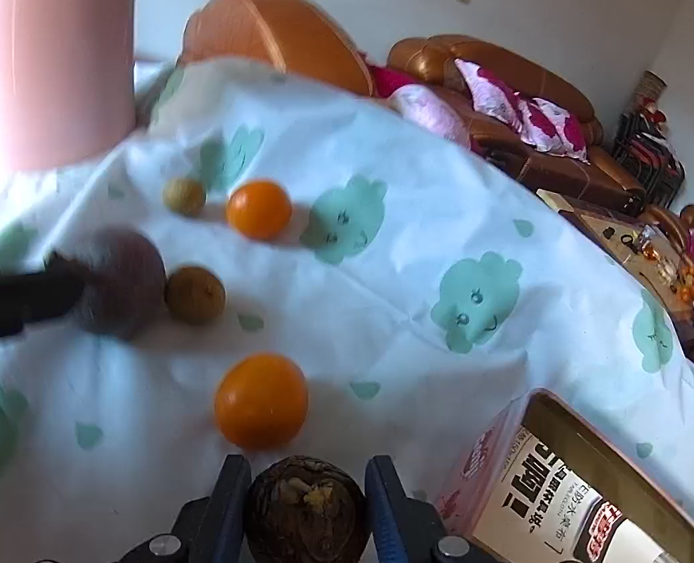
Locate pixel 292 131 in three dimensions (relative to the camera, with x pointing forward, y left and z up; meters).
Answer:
(0.268, 0.034, 0.104)

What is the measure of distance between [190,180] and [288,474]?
0.634ft

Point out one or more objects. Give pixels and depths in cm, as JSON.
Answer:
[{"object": "gripped brown fruit", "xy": [305, 530], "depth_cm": 8.9}]

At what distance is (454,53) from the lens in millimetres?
2181

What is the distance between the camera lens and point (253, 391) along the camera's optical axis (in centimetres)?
13.8

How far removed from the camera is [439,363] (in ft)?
0.664

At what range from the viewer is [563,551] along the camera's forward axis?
14.3 cm

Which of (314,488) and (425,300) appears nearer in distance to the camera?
(314,488)

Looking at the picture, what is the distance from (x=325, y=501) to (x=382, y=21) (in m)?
2.681

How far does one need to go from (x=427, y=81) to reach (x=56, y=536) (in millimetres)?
2459

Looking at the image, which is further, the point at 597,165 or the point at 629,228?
the point at 597,165

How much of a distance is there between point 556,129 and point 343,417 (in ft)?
9.421

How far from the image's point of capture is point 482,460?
135 millimetres

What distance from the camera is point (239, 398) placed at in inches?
5.40

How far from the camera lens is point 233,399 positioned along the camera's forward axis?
138 millimetres

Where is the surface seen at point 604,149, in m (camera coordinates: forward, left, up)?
(3.299, -2.485, 1.393)

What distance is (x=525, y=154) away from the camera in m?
2.014

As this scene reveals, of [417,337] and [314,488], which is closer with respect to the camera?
[314,488]
